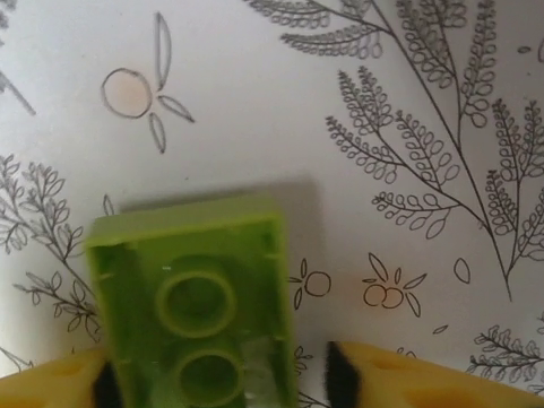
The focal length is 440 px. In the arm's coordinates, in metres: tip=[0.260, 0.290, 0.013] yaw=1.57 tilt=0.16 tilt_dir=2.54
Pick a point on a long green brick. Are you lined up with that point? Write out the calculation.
Long green brick: at (195, 321)
Where the gripper would land: (226, 364)
Offset right in the picture ~ -0.007 m
Offset up in the picture ~ 0.018 m
Picture right, in the arm's axes = (cos(yaw), sin(yaw)) = (cos(1.57), sin(1.57)) = (0.001, 1.000)
Picture up, in the arm's axes = (-sin(yaw), cos(yaw)) = (-1.000, 0.001)
Move = offset right * picture right + offset up * picture up = -0.007 * (0.001, 1.000) + 0.018 * (-1.000, 0.001) = (-0.018, -0.007) m
Goal = tip + move = (0.260, 0.290) + (-0.018, -0.007) = (0.242, 0.283) m
Distance to move = sqrt((-0.018)**2 + (-0.007)**2) = 0.019 m
Lined up (within 0.02 m)? 0.019 < 0.02, so yes
